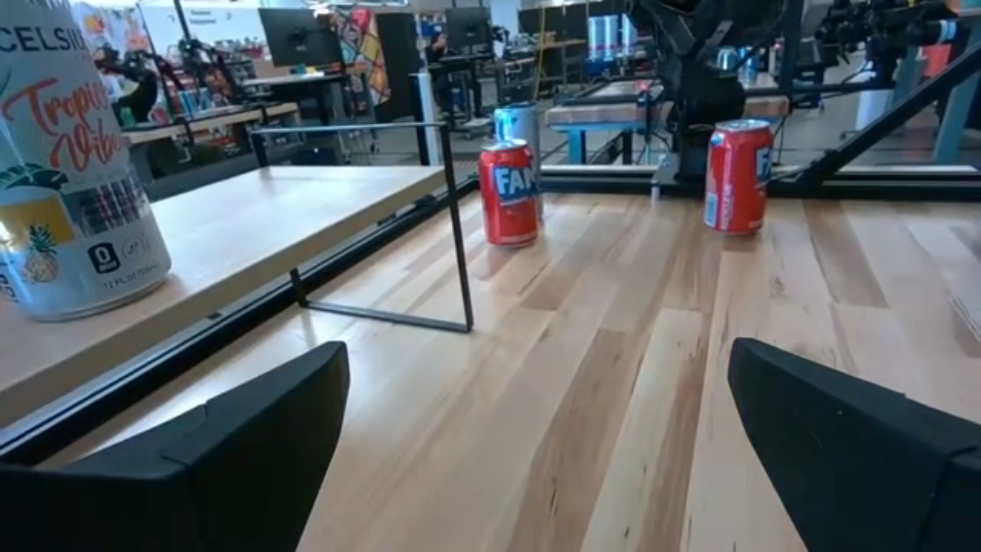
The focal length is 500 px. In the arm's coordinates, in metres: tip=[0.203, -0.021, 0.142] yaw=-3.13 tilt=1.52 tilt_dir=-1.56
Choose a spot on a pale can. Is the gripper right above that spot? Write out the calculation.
Pale can: pixel (86, 259)
Where the gripper would land: below the image
Error right in the image ≈ -0.164 m
Error up in the image ≈ 0.080 m
Image right, in the arm's axes = (cos(yaw), sin(yaw)) = (cos(-3.13), sin(-3.13)) = (-1.000, -0.012)
Image up, in the arm's axes = (-sin(yaw), cos(yaw)) = (0.012, -1.000)
Move = error right × image right + error up × image up = -0.164 × (-1.000, -0.012) + 0.080 × (0.012, -1.000) = (0.165, -0.078) m
Target = tip + move = (0.203, -0.021) + (0.165, -0.078) = (0.368, -0.099) m
Length of the move = √(0.165² + (-0.078)²) = 0.183 m
Lined up (within 0.02 m)? 0.183 ≥ 0.02, so no
